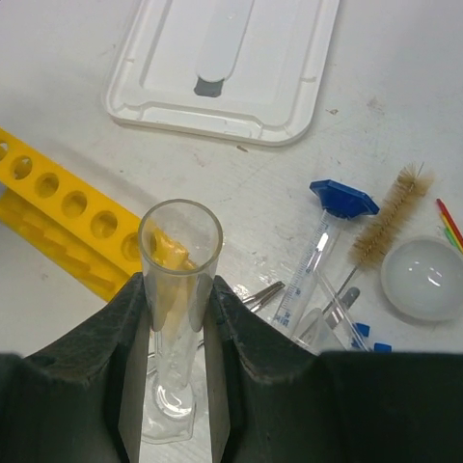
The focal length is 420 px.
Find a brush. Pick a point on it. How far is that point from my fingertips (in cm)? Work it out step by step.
Where the fingertips would meet: at (176, 282), depth ≈ 14.9 cm
Brush: at (414, 182), depth ≈ 36.2 cm
Ahead = object depth - fingertip depth = 36.2 - 14.9 = 21.3 cm
Right of the fingertips ≈ 20.3 cm
Down from the fingertips ≈ -6.0 cm
Distance = √(ahead² + right² + down²) = √(21.3² + 20.3² + (-6.0)²) = 30.0 cm
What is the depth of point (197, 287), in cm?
11.7
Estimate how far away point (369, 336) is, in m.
0.337
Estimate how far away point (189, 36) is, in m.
0.456
